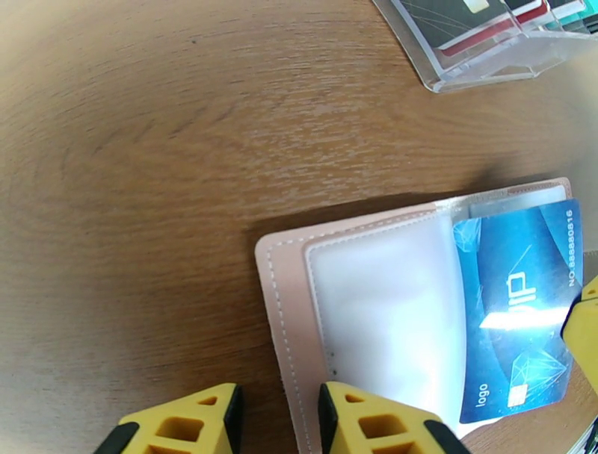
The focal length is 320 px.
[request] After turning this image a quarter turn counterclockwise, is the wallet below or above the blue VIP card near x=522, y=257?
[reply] below
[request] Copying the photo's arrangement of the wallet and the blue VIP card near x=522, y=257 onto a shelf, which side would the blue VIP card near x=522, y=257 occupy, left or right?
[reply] right
